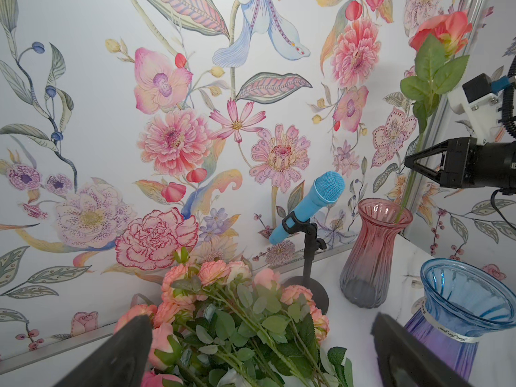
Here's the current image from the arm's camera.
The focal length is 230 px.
Prompt: Estimate how far the leaf seen at (x=269, y=87) sits to the left or right of the gripper tips. Roughly is fine. Don't use digits.
Response: thirteen millimetres to the right

Prompt: How far is the leaf seen at (x=269, y=87) from where the picture was taken? Roughly is fine. Don't use digits.
Response: four hundred thirty-two millimetres

Prompt: In the wrist cam, what up/down offset separates the end effector's pointing axis from the leaf seen at (x=269, y=87)? Roughly is fine. Don't use digits.
Response: sixty-nine millimetres up

